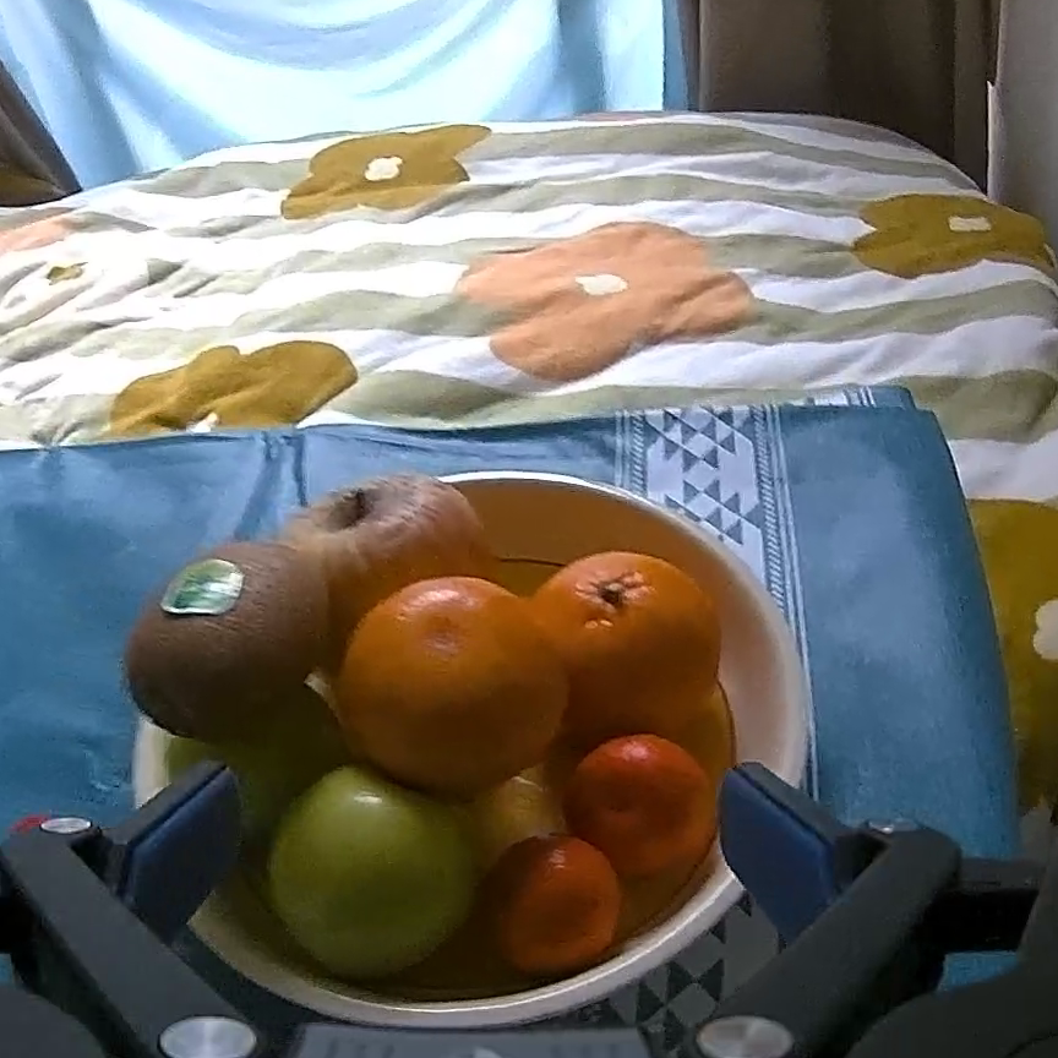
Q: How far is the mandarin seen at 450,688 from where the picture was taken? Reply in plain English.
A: 21.9 centimetres.
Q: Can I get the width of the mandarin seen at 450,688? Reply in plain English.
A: It measures about 5.6 centimetres.
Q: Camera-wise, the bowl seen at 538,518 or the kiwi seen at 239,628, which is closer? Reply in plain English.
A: The kiwi is the nearer one.
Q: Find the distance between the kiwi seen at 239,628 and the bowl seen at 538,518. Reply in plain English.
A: Around 14.3 centimetres.
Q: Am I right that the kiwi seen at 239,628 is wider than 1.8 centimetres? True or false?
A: True
